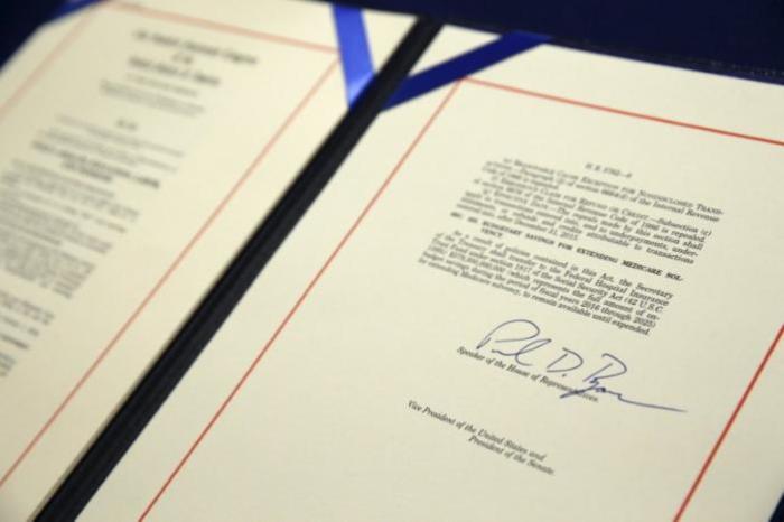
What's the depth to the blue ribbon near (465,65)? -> 73 centimetres.
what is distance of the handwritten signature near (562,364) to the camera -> 60 centimetres.
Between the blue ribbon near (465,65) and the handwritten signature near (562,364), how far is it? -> 21 centimetres.
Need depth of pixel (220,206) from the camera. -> 75 centimetres.
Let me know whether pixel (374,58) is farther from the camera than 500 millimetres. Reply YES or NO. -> YES.
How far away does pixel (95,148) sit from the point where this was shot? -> 83 centimetres.
